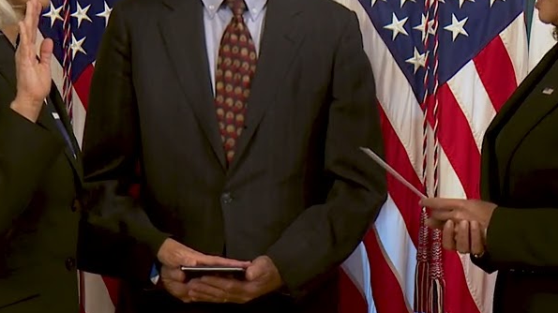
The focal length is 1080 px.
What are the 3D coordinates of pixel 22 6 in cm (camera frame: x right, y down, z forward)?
(-51, -30, 213)

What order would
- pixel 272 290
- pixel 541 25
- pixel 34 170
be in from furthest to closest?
pixel 541 25
pixel 272 290
pixel 34 170

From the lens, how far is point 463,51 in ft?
9.48

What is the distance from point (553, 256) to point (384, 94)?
3.91 feet

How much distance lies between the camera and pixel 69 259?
6.88ft

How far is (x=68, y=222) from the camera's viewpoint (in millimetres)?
2069

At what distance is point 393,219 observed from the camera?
291cm

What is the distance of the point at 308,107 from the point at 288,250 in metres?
0.34

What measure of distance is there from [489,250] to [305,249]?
1.77ft

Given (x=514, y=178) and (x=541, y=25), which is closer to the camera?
(x=514, y=178)

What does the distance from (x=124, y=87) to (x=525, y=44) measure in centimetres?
111

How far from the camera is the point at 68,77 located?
3081 millimetres

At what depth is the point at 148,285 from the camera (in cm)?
243

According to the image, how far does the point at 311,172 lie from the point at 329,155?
6cm

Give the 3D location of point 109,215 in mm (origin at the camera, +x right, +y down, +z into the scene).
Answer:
(-379, 130, 2433)

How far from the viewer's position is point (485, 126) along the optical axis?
2.87 m

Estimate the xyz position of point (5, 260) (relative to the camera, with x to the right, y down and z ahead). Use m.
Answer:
(-0.49, 0.19, 1.97)

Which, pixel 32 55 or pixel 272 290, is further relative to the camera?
pixel 272 290

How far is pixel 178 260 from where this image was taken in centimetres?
233

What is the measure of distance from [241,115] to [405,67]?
0.66 m

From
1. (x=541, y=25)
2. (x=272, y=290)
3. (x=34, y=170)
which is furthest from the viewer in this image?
(x=541, y=25)

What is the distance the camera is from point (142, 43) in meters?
2.50
